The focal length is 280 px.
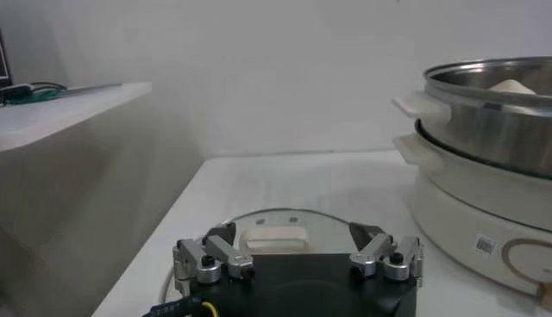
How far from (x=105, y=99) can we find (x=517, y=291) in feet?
2.00

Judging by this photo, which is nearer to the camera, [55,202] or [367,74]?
[367,74]

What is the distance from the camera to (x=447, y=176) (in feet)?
1.10

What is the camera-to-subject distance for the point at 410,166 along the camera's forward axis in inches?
23.83

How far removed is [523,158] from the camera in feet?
0.84

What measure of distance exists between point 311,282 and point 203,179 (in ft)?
1.68

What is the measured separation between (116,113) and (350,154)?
58.2 centimetres

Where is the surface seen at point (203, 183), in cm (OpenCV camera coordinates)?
(-16.4, 4.7, 61.4)

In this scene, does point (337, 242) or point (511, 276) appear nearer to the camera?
point (511, 276)

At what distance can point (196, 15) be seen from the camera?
59.4 centimetres

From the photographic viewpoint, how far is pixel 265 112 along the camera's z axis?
0.67 meters

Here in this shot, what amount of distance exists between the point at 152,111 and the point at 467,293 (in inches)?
27.45

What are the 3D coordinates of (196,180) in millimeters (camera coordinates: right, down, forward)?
(-182, 42, 625)

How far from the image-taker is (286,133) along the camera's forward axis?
2.273ft

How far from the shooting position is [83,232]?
0.86 metres

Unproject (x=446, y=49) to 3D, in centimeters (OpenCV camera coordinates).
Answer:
(35.5, -23.6, 59.4)

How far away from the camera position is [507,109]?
257 mm

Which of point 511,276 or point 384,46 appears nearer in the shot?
point 511,276

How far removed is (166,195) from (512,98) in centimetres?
76.4

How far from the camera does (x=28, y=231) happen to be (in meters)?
0.87

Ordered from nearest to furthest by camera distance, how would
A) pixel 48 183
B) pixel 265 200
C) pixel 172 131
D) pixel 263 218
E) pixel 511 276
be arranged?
1. pixel 511 276
2. pixel 263 218
3. pixel 265 200
4. pixel 172 131
5. pixel 48 183

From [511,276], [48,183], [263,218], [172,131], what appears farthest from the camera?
[48,183]

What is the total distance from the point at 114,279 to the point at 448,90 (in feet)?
3.53
